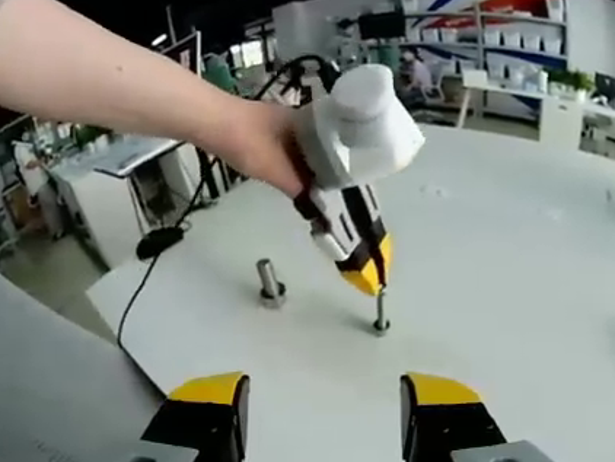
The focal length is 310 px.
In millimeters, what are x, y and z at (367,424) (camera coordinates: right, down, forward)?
(55, 178, 241)

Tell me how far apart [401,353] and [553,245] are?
1.105 ft

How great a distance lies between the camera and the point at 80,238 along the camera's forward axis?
263.1 cm

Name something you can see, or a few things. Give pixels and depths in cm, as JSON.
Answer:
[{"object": "table", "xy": [522, 255], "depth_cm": 39.1}]

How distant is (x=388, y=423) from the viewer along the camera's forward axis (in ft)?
0.778

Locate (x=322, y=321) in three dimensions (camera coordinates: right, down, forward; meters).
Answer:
(0.019, 0.109, 0.363)

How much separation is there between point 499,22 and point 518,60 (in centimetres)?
69.5

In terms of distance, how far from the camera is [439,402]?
0.078 m

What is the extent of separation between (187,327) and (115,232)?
1910 mm

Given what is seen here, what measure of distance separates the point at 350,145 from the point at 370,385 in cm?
22.9

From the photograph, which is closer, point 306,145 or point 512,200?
point 306,145

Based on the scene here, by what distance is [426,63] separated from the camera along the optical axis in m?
4.354

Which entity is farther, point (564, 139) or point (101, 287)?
point (564, 139)

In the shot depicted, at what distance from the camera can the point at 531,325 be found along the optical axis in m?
0.286

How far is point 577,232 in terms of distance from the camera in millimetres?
404

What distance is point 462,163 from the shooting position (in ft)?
2.361

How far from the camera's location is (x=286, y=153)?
0.223 meters

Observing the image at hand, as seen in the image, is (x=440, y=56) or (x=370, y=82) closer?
(x=370, y=82)
